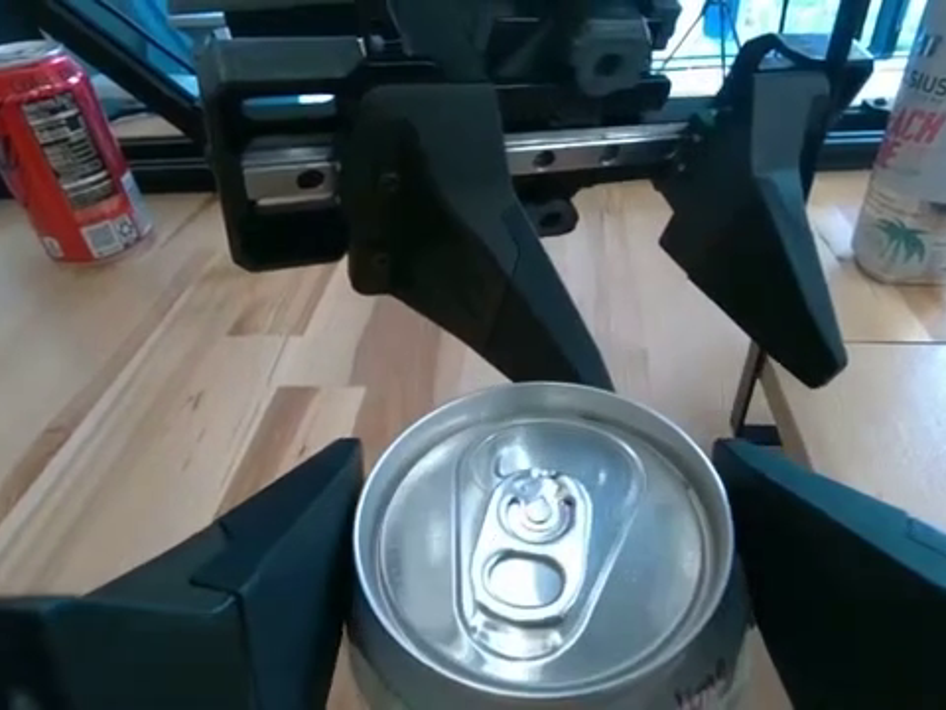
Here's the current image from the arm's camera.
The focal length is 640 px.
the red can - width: 6.5 cm.
